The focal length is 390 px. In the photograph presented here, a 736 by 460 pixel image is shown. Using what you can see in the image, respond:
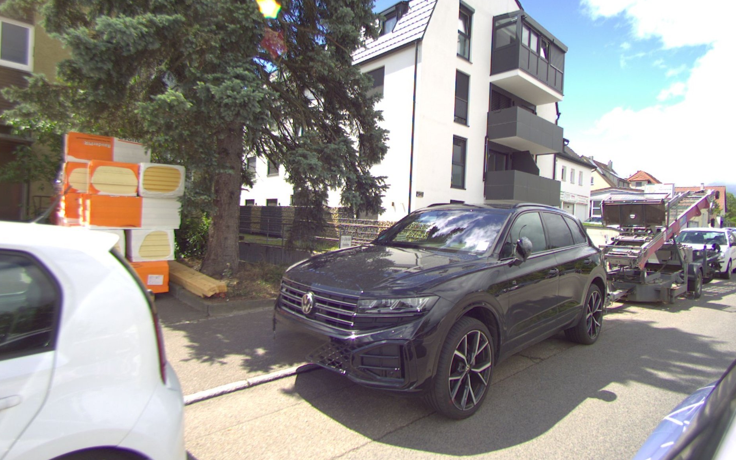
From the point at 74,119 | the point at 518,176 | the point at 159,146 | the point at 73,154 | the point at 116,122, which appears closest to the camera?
the point at 159,146

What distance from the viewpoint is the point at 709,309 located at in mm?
7114

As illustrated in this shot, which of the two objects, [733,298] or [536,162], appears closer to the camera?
[733,298]

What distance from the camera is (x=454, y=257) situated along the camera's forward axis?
11.0 feet

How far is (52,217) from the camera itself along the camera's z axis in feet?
6.30

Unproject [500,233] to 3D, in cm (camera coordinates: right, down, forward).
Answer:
(126, 3, 372)

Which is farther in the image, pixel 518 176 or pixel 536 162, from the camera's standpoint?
pixel 536 162

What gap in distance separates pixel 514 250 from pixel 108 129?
8564mm

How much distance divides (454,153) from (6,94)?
57.9ft

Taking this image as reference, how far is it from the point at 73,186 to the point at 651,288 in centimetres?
1048

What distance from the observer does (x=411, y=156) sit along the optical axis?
51.8ft

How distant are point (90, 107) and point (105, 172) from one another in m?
1.81

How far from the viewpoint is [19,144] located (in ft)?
36.6

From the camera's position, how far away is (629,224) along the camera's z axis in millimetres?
8162

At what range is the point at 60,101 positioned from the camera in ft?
19.4

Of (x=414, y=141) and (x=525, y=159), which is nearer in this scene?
(x=414, y=141)

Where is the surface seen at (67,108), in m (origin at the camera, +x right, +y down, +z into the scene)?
(-5.14, -2.00, 6.60)

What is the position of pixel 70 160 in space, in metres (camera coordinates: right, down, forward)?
(-4.88, -1.10, 6.34)

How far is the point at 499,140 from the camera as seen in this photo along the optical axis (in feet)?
64.3

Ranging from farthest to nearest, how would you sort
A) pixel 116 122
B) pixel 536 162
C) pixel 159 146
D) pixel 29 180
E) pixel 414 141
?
pixel 536 162 → pixel 414 141 → pixel 29 180 → pixel 116 122 → pixel 159 146

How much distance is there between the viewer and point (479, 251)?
3.59 metres

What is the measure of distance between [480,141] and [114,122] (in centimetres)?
1517

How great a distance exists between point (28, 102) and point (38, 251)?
5.79m
